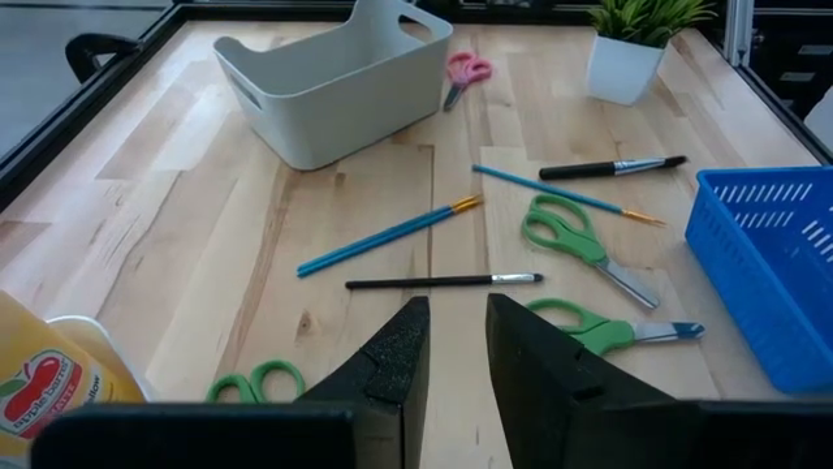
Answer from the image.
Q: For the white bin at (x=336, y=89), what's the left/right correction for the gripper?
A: Roughly 79 mm to the left for the white bin at (x=336, y=89).
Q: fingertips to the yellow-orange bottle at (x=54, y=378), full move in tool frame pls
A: The TCP reaches the yellow-orange bottle at (x=54, y=378) after a tool-frame translation of 146 mm to the left, 46 mm down and 31 mm forward.
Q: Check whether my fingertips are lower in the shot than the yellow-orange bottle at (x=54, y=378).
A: No.
